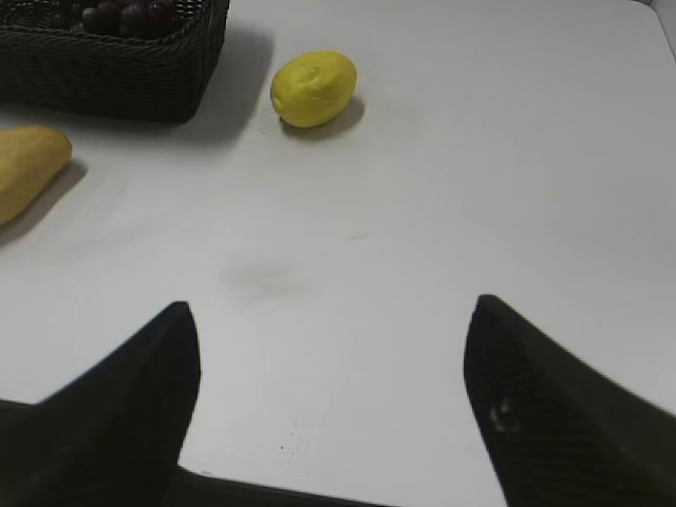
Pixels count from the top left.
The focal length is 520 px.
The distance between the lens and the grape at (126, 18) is 19 inches.
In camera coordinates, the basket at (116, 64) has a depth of 16 inches.
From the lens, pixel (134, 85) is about 17 inches away.
